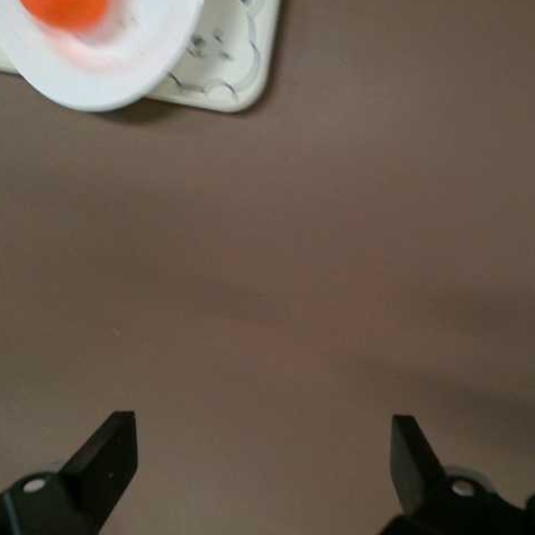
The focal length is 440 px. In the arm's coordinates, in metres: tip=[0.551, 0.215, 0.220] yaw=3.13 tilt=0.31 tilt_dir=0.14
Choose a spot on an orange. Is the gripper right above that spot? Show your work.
Orange: at (74, 12)
Spot straight below the gripper: (360, 295)
Offset right in the image ≈ -0.247 m
Offset up in the image ≈ 0.245 m
Image right, in the arm's axes = (cos(yaw), sin(yaw)) = (cos(3.13), sin(3.13)) = (-1.000, 0.012)
Image up, in the arm's axes = (-sin(yaw), cos(yaw)) = (-0.012, -1.000)
Move = offset right × image right + offset up × image up = -0.247 × (-1.000, 0.012) + 0.245 × (-0.012, -1.000) = (0.244, -0.248) m
New position = tip + move = (0.551, 0.215) + (0.244, -0.248) = (0.795, -0.033) m
Length of the move = √(0.244² + (-0.248)²) = 0.348 m
Lined up (within 0.02 m)? 0.348 ≥ 0.02, so no
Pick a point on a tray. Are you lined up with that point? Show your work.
Tray: at (219, 74)
Spot straight below the gripper: (360, 295)
Offset right in the image ≈ -0.122 m
Offset up in the image ≈ 0.189 m
Image right, in the arm's axes = (cos(yaw), sin(yaw)) = (cos(3.13), sin(3.13)) = (-1.000, 0.012)
Image up, in the arm's axes = (-sin(yaw), cos(yaw)) = (-0.012, -1.000)
Move = offset right × image right + offset up × image up = -0.122 × (-1.000, 0.012) + 0.189 × (-0.012, -1.000) = (0.120, -0.190) m
New position = tip + move = (0.551, 0.215) + (0.120, -0.190) = (0.671, 0.025) m
Length of the move = √(0.120² + (-0.190)²) = 0.225 m
Lined up (within 0.02 m)? 0.225 ≥ 0.02, so no
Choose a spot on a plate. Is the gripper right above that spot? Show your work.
Plate: at (99, 69)
Spot straight below the gripper: (360, 295)
Offset right in the image ≈ -0.244 m
Offset up in the image ≈ 0.204 m
Image right, in the arm's axes = (cos(yaw), sin(yaw)) = (cos(3.13), sin(3.13)) = (-1.000, 0.012)
Image up, in the arm's axes = (-sin(yaw), cos(yaw)) = (-0.012, -1.000)
Move = offset right × image right + offset up × image up = -0.244 × (-1.000, 0.012) + 0.204 × (-0.012, -1.000) = (0.242, -0.207) m
New position = tip + move = (0.551, 0.215) + (0.242, -0.207) = (0.793, 0.008) m
Length of the move = √(0.242² + (-0.207)²) = 0.318 m
Lined up (within 0.02 m)? 0.318 ≥ 0.02, so no
